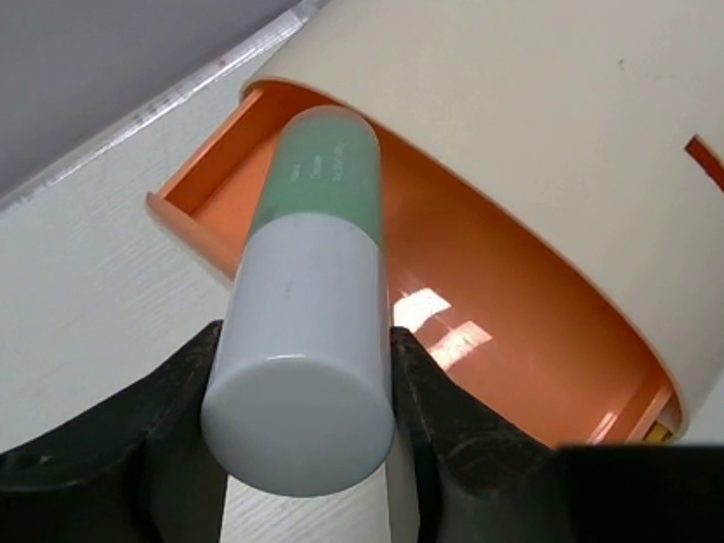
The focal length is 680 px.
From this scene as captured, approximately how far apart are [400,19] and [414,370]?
155 mm

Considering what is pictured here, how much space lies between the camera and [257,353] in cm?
10.6

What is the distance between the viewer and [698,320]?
0.708ft

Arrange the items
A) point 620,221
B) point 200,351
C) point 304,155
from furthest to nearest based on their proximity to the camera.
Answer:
point 620,221 > point 304,155 > point 200,351

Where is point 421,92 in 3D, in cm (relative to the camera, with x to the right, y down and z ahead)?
(1.8, -5.6, 21.5)

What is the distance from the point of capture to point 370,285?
13.0 cm

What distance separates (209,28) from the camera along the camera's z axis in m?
0.501

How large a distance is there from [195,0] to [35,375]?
28.2cm

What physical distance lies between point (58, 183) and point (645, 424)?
1.424ft

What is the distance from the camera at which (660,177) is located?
209 millimetres

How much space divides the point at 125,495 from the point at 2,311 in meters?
0.460

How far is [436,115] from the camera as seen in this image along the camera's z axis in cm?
21.1

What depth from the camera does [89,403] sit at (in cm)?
44.7

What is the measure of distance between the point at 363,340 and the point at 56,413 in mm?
399

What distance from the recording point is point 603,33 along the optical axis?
8.55 inches

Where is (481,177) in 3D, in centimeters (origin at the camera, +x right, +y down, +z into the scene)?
(3.5, -2.8, 20.3)

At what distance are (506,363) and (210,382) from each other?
0.547 ft

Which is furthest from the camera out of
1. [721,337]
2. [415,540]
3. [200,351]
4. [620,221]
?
[721,337]

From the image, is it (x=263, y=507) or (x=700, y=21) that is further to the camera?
(x=263, y=507)

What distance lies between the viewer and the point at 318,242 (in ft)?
0.436

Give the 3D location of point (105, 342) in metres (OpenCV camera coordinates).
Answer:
(-0.175, 0.049, 0.458)

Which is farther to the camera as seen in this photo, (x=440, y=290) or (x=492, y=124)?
(x=440, y=290)

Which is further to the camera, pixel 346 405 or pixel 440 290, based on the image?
pixel 440 290
